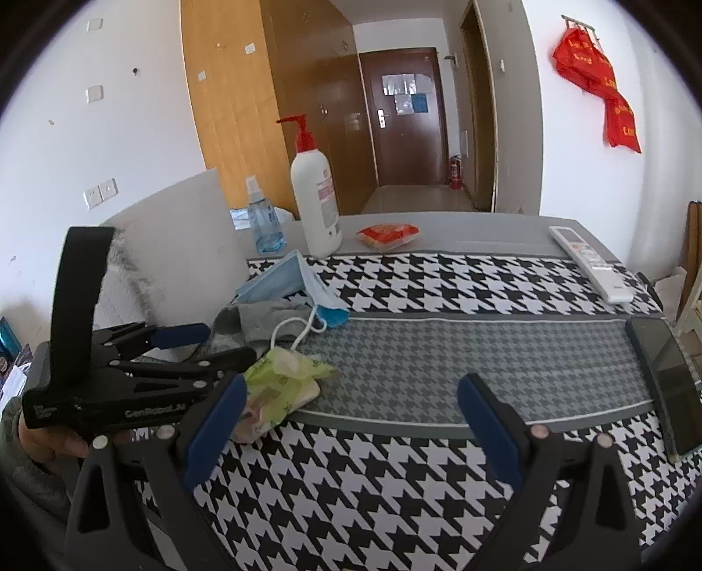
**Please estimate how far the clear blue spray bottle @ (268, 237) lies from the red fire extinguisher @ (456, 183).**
roughly 341.1 cm

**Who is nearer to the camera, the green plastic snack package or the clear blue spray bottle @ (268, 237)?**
the green plastic snack package

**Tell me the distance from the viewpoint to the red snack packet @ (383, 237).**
roughly 34.8 cm

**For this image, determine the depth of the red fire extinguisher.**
roughly 311.4 cm

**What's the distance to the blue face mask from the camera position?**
roughly 29.5 cm

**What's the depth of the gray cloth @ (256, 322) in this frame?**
roughly 22.8 cm

